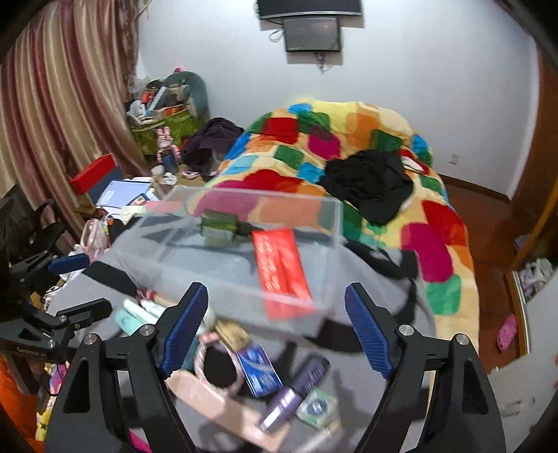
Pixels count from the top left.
Between pixel (366, 153) and pixel (298, 268), the one more in the foreground is pixel (298, 268).
Of pixel (370, 99) and pixel (387, 250), the camera is closer to pixel (387, 250).
Depth-wise, pixel (166, 74) exceeds pixel (420, 122) by 21.6 cm.
The straight-line distance between pixel (166, 74) and pixel (366, 153) is 199.2 cm.
Pixel (419, 325) lies at roughly 19.3 cm from the camera.
The Euclidean distance from pixel (420, 122) to pixel (387, 250) measures 161.3 cm.
